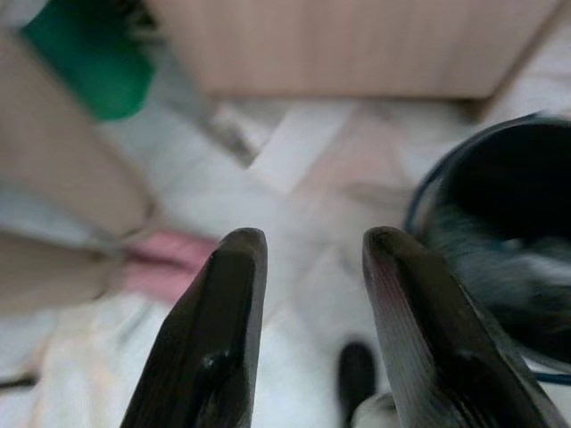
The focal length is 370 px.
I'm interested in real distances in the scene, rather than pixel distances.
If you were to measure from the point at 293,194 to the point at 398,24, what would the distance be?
0.356 m

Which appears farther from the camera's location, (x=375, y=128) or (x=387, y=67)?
(x=375, y=128)

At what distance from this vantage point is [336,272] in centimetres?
67.3

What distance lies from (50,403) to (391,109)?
2.911 feet

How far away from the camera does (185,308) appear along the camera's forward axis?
0.066 metres

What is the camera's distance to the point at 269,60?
59.9 centimetres

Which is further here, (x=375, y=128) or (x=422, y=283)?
(x=375, y=128)

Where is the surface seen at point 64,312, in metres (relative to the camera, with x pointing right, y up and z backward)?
(-0.431, -0.197, -0.702)

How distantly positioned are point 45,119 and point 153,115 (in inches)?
21.22

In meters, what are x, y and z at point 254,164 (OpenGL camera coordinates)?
(-0.067, 0.100, -0.769)

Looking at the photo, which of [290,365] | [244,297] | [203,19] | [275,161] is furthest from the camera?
[275,161]

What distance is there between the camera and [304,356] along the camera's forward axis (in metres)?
0.633

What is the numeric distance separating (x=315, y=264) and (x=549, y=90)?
641 millimetres

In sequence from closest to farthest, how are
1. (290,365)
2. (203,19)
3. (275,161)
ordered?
(203,19), (290,365), (275,161)

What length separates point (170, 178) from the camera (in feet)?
2.607

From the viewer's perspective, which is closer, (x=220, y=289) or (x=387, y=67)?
(x=220, y=289)

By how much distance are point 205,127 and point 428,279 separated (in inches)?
31.40

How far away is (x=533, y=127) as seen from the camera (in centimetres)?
41.7

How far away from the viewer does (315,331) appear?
644 millimetres

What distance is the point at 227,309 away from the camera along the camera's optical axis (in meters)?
0.063

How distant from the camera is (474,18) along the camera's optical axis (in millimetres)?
479

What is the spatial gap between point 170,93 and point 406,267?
0.870 metres

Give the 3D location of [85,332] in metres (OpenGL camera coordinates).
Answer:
(-0.382, -0.230, -0.686)
